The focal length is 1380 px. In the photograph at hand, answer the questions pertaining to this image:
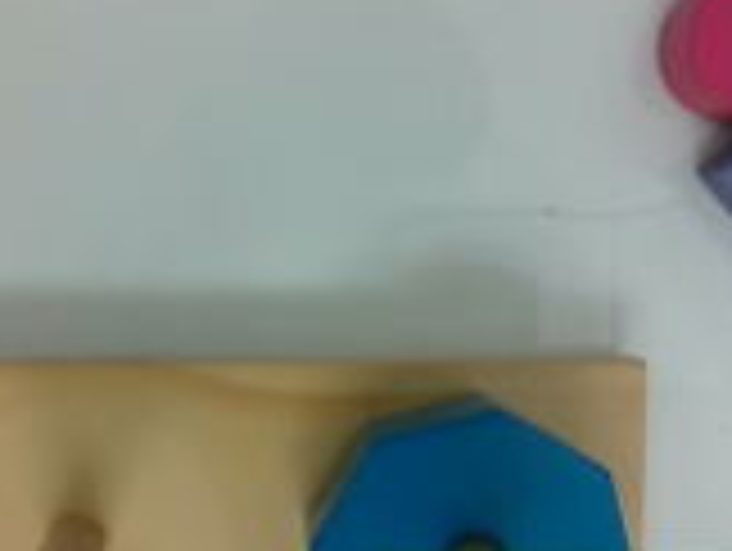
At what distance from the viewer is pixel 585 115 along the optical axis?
1.141ft

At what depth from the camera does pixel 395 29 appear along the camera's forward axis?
13.51 inches

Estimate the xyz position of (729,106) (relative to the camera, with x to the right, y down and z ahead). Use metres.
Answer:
(0.084, -0.039, 0.327)

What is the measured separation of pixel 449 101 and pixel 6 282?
118 millimetres

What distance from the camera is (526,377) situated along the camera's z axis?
33.4cm

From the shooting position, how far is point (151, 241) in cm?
34.1

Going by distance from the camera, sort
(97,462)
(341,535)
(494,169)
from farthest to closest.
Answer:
(494,169) > (97,462) > (341,535)

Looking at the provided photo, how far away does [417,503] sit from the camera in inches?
11.92

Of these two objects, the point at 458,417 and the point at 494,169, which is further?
the point at 494,169

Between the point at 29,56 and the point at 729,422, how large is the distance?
0.20 m

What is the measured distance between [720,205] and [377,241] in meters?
0.09

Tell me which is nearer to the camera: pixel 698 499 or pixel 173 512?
pixel 173 512

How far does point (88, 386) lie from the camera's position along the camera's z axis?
0.33 meters

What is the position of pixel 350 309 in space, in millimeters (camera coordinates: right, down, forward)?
(-4, 8, 346)

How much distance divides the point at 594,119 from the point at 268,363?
10.1 centimetres

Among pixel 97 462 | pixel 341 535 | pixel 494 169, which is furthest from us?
pixel 494 169

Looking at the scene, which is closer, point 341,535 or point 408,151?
point 341,535

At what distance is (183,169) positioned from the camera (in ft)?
1.12

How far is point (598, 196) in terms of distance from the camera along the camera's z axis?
1.145 ft

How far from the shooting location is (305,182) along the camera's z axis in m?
0.34

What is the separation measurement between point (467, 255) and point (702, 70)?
7.0 centimetres

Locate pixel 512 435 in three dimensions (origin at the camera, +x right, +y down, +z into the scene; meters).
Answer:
(0.032, 0.035, 0.304)

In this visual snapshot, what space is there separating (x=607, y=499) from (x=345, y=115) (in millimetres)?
113
